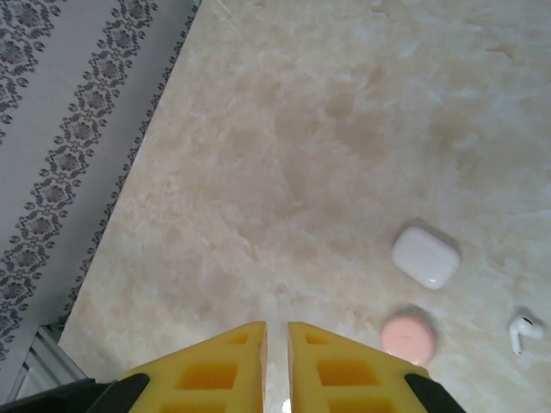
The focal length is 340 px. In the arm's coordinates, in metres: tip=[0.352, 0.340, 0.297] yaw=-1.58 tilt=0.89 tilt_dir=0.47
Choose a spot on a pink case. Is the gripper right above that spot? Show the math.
Pink case: at (406, 336)
Going straight down, the gripper lands at: (416, 323)
Offset right in the image ≈ -0.010 m
Offset up in the image ≈ -0.011 m
Image right, in the arm's axes = (cos(yaw), sin(yaw)) = (cos(-1.58), sin(-1.58)) = (-0.009, -1.000)
Image up, in the arm's axes = (-sin(yaw), cos(yaw)) = (1.000, -0.009)
Move = offset right × image right + offset up × image up = -0.010 × (-0.009, -1.000) + (-0.011) × (1.000, -0.009) = (-0.011, 0.010) m
New position = tip + move = (0.352, 0.340) + (-0.011, 0.010) = (0.341, 0.350) m
Distance to move = √((-0.011)² + 0.010²) = 0.015 m
Lined up (within 0.02 m)? 0.015 < 0.02, so yes
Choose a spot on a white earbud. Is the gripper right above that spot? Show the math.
White earbud: at (523, 330)
Going straight down, the gripper lands at: (416, 323)
Offset right in the image ≈ 0.082 m
Offset up in the image ≈ -0.005 m
Image right, in the arm's axes = (cos(yaw), sin(yaw)) = (cos(-1.58), sin(-1.58)) = (-0.009, -1.000)
Image up, in the arm's axes = (-sin(yaw), cos(yaw)) = (1.000, -0.009)
Move = offset right × image right + offset up × image up = 0.082 × (-0.009, -1.000) + (-0.005) × (1.000, -0.009) = (-0.006, -0.082) m
New position = tip + move = (0.352, 0.340) + (-0.006, -0.082) = (0.346, 0.258) m
Distance to move = √((-0.006)² + (-0.082)²) = 0.082 m
Lined up (within 0.02 m)? 0.082 ≥ 0.02, so no
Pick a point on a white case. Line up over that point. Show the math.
White case: at (424, 255)
Going straight down, the gripper lands at: (416, 323)
Offset right in the image ≈ 0.013 m
Offset up in the image ≈ 0.063 m
Image right, in the arm's axes = (cos(yaw), sin(yaw)) = (cos(-1.58), sin(-1.58)) = (-0.009, -1.000)
Image up, in the arm's axes = (-sin(yaw), cos(yaw)) = (1.000, -0.009)
Move = offset right × image right + offset up × image up = 0.013 × (-0.009, -1.000) + 0.063 × (1.000, -0.009) = (0.063, -0.014) m
New position = tip + move = (0.352, 0.340) + (0.063, -0.014) = (0.415, 0.326) m
Distance to move = √(0.063² + (-0.014)²) = 0.065 m
Already lined up (within 0.02 m)? 0.065 ≥ 0.02, so no
